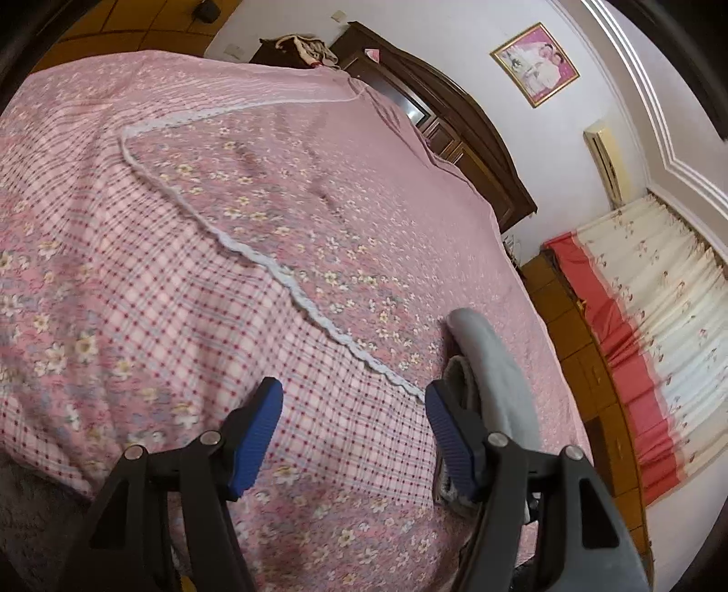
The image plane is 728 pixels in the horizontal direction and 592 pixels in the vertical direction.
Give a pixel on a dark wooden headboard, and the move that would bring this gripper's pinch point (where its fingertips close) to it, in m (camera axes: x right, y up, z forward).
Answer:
(460,118), offset (0.892, 1.626, 1.620)

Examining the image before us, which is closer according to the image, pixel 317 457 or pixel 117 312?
pixel 117 312

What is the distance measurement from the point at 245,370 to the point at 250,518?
0.08m

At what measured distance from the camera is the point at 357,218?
1.026 feet

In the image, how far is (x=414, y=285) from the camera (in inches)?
12.66

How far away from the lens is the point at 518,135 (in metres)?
1.77

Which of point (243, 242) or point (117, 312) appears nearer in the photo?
point (117, 312)

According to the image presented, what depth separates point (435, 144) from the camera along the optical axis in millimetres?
1867

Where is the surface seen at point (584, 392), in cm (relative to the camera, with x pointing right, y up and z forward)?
(181.2, -61.9, 153.1)

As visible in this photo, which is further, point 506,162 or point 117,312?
point 506,162

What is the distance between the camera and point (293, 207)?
23.5 centimetres

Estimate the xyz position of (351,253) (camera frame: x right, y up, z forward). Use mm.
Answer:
(0, 56, 259)

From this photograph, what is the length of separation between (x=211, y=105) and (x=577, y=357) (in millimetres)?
2599

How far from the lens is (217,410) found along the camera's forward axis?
0.12 m

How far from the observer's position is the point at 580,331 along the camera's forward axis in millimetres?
1804

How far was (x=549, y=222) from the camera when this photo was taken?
2290 mm

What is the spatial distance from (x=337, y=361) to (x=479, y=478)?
0.428ft
